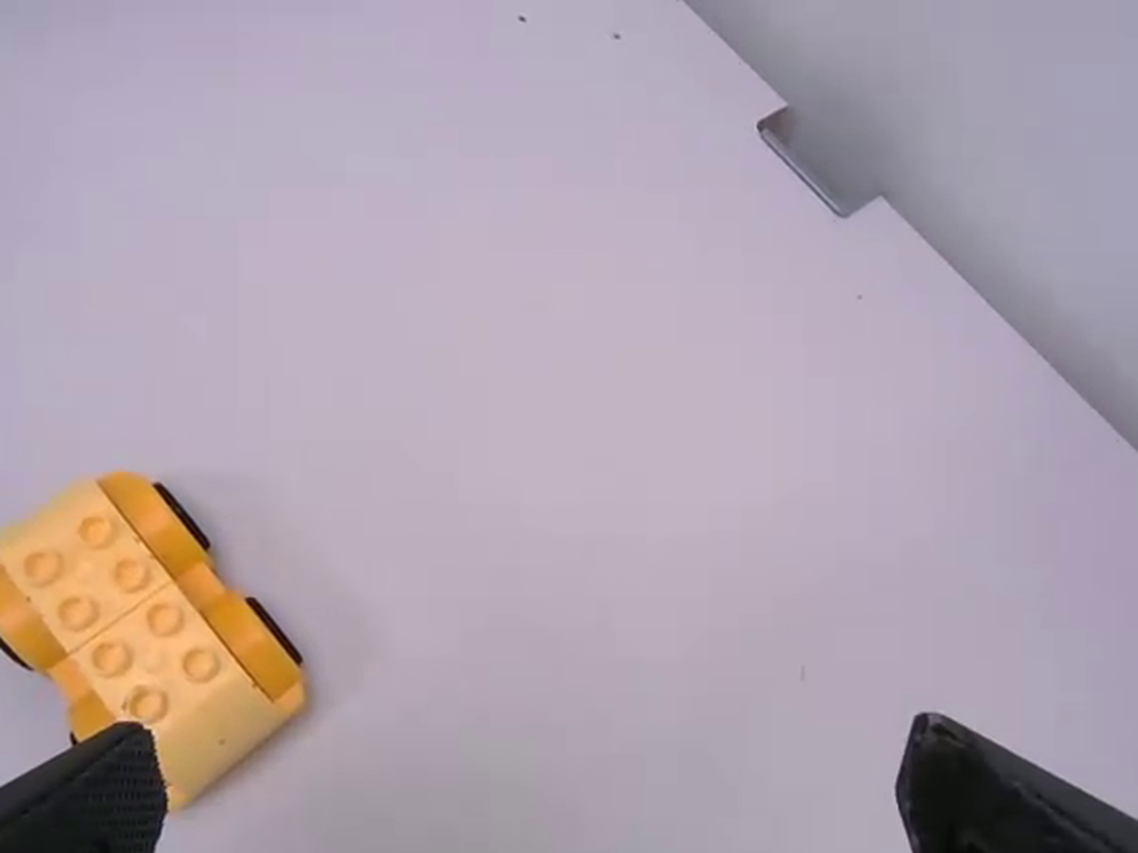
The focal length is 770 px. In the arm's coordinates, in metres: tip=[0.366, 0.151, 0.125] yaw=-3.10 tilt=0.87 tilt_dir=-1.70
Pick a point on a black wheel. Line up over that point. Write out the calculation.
Black wheel: pixel (266, 618)
Spot straight below the gripper: (430, 790)
Offset right in the image ~ -0.053 m
Offset up in the image ~ 0.049 m
Image right, in the arm's axes = (cos(yaw), sin(yaw)) = (cos(-3.10), sin(-3.10)) = (-0.999, -0.042)
Image up, in the arm's axes = (-sin(yaw), cos(yaw)) = (0.042, -0.999)
Move = offset right * image right + offset up * image up = -0.053 * (-0.999, -0.042) + 0.049 * (0.042, -0.999) = (0.055, -0.047) m
New position = tip + move = (0.366, 0.151) + (0.055, -0.047) = (0.421, 0.104) m
Length of the move = sqrt(0.055**2 + (-0.047)**2) = 0.072 m
Lined up before moving (within 0.02 m)? 0.072 >= 0.02, so no
